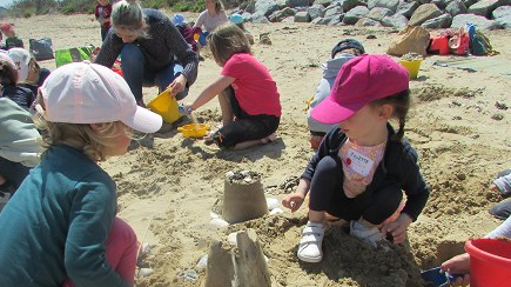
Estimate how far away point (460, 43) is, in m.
7.05
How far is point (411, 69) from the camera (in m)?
5.70
